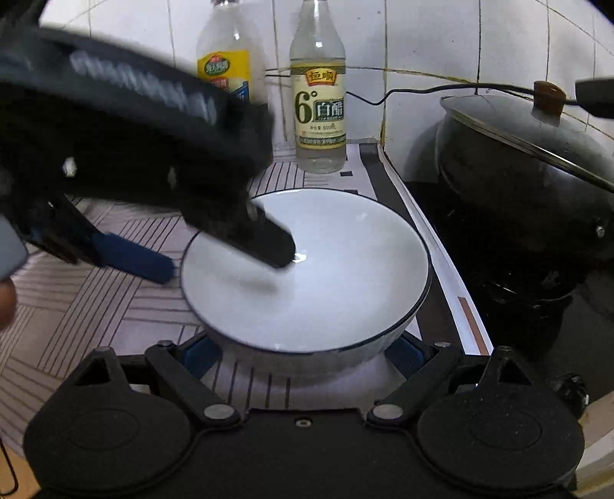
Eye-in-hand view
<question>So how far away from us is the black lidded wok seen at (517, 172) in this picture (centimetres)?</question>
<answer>16.8 centimetres</answer>
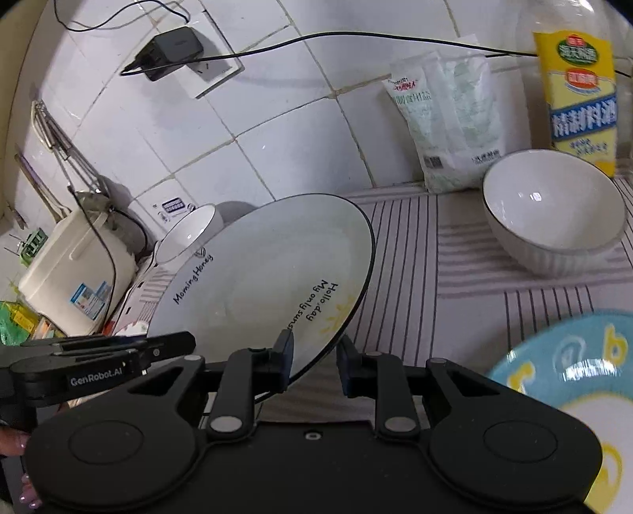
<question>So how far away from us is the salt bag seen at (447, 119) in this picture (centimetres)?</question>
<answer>21.4 centimetres</answer>
